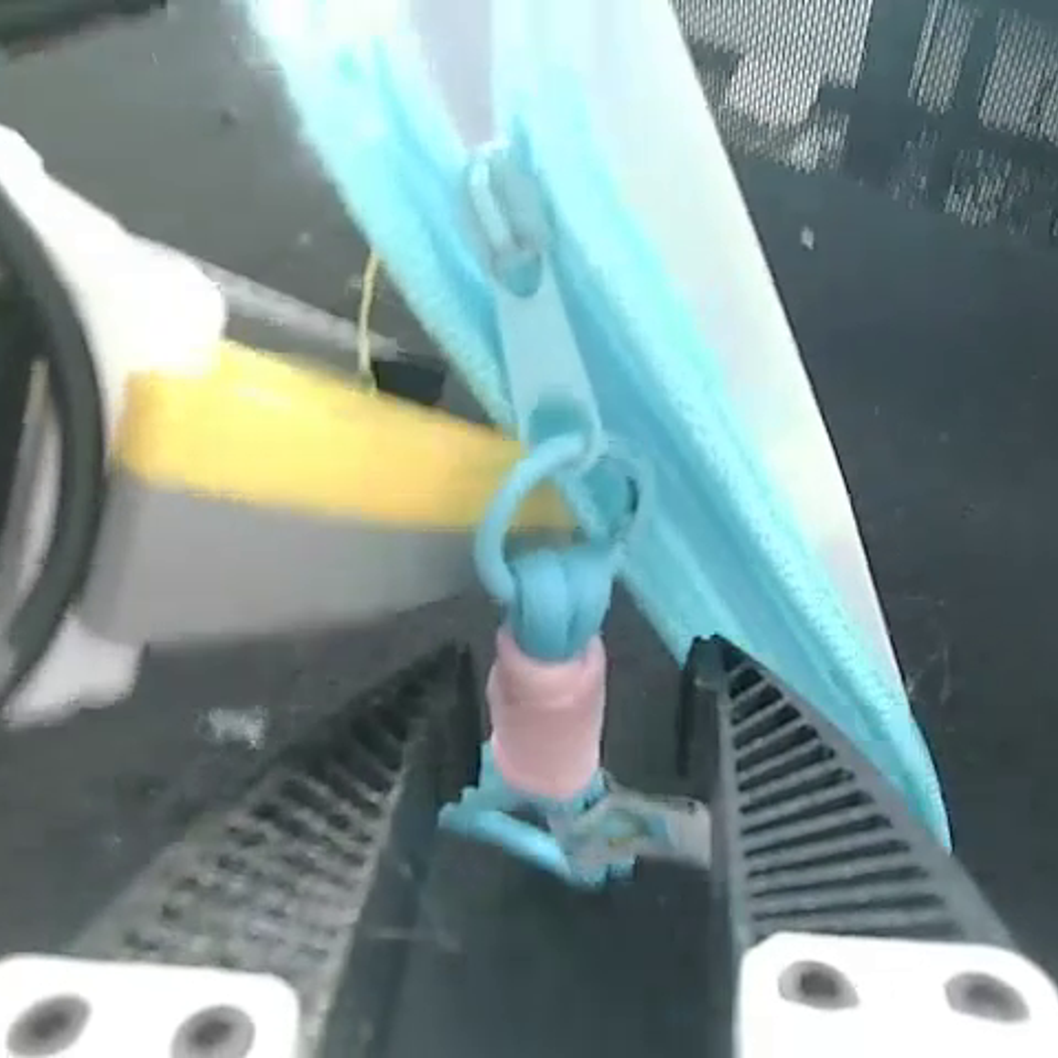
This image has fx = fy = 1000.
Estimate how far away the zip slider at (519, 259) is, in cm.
11.4
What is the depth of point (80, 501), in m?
0.079
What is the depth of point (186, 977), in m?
0.077
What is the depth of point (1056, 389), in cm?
32.4
